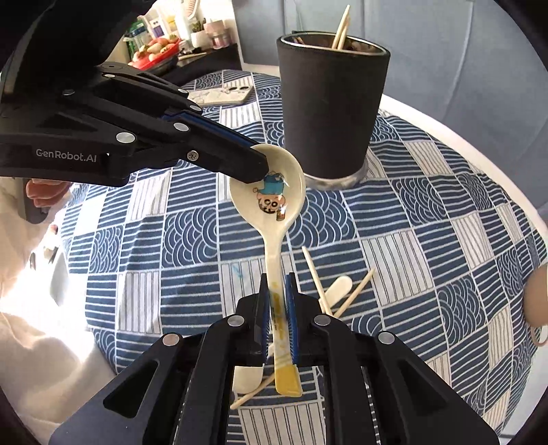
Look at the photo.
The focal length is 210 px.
Operator: Which object, the surface at column 182, row 314 or the surface at column 296, row 51, has more distance to the camera?
Robot: surface at column 182, row 314
Operator: In three-dimensional space, how far apart are the surface at column 355, row 250 and the surface at column 182, row 314 (centimeters)? Round it.
Robot: 19
Operator: Is the surface at column 121, row 323 set back farther from the camera than the surface at column 141, row 159? (Y/N)
Robot: Y
